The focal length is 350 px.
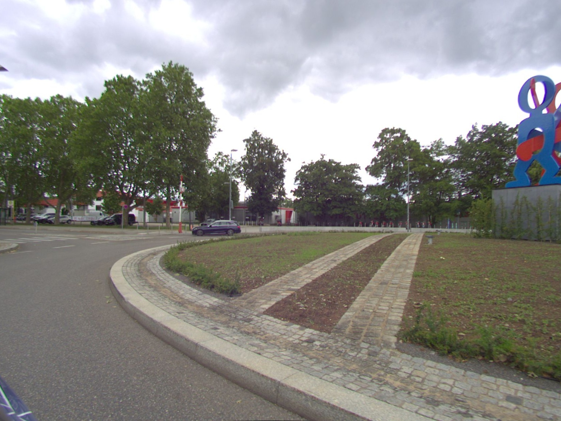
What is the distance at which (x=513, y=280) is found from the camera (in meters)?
6.87

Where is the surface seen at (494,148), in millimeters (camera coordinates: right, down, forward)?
(27737, -7820, 45987)

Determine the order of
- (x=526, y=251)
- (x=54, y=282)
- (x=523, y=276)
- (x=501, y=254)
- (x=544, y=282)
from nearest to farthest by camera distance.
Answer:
(x=544, y=282), (x=523, y=276), (x=54, y=282), (x=501, y=254), (x=526, y=251)

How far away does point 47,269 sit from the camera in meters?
11.4

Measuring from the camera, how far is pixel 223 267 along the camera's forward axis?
32.4 ft

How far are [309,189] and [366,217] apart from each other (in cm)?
1017

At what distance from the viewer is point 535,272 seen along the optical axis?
24.8 feet

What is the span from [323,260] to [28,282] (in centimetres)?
795

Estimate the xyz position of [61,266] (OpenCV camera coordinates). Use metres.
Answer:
(-7.85, 1.95, 12.39)

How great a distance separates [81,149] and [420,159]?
44296 millimetres

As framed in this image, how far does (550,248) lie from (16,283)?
16.6 metres

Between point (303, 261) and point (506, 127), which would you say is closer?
point (303, 261)

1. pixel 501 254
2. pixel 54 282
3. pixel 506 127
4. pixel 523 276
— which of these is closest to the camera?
pixel 523 276

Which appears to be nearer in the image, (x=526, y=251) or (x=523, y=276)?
(x=523, y=276)

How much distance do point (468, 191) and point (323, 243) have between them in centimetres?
4121

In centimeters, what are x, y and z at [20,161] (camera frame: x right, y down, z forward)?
(-3790, -690, 5025)

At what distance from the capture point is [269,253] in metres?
12.6

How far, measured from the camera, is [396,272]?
8.00 m

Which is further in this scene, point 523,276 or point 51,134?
point 51,134

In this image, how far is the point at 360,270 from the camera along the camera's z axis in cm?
850

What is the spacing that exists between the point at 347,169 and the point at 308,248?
138 ft

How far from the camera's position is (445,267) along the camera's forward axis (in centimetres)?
843

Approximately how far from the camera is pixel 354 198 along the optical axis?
53.0 meters
